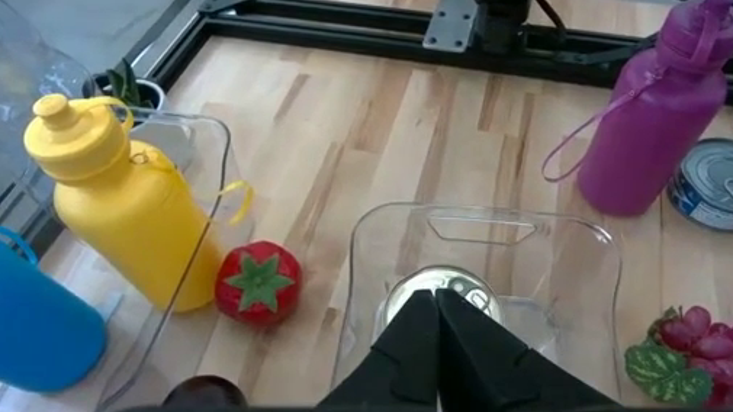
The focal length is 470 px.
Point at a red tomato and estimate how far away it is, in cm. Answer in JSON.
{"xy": [259, 283], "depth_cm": 34.2}
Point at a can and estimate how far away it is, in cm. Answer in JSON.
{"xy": [726, 189], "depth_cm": 40.7}
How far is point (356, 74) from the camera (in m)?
0.555
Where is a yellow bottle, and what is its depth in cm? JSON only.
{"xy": [129, 211], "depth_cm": 28.4}
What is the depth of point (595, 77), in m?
0.523
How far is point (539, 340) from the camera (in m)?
0.368
